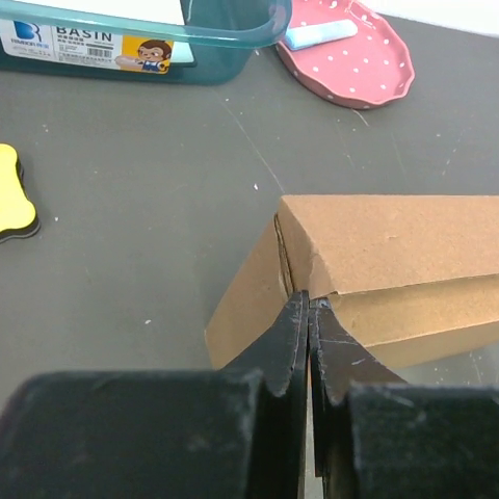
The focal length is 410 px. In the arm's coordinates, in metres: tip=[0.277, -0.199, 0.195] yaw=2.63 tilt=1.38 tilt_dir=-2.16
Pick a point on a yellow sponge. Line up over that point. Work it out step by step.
Yellow sponge: pixel (2, 215)
Going straight down, the gripper lands at: (309, 302)
Offset right in the image ~ -0.163 m
Offset up in the image ~ 0.096 m
Image right, in the arm's axes = (cos(yaw), sin(yaw)) = (cos(2.63), sin(2.63)) = (-0.872, 0.490)
Image up, in the arm's axes = (-sin(yaw), cos(yaw)) = (-0.490, -0.872)
Move = offset right * image right + offset up * image up = -0.163 * (-0.872, 0.490) + 0.096 * (-0.490, -0.872) = (0.095, -0.164) m
Target = tip + move = (0.277, -0.199) + (0.095, -0.164) = (0.372, -0.363) m
Length of the move = sqrt(0.095**2 + (-0.164)**2) = 0.190 m
Lined up before the move (within 0.02 m)? 0.190 >= 0.02, so no
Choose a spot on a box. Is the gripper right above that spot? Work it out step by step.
Box: pixel (429, 278)
Going straight down, the gripper lands at: (309, 302)
Offset right in the image ~ 0.044 m
Offset up in the image ~ 0.011 m
Image right, in the arm's axes = (cos(yaw), sin(yaw)) = (cos(2.63), sin(2.63)) = (-0.872, 0.490)
Image up, in the arm's axes = (-sin(yaw), cos(yaw)) = (-0.490, -0.872)
Move = offset right * image right + offset up * image up = 0.044 * (-0.872, 0.490) + 0.011 * (-0.490, -0.872) = (-0.044, 0.012) m
Target = tip + move = (0.277, -0.199) + (-0.044, 0.012) = (0.233, -0.187) m
Length of the move = sqrt((-0.044)**2 + 0.012**2) = 0.046 m
Lined up (within 0.02 m)? 0.046 >= 0.02, so no
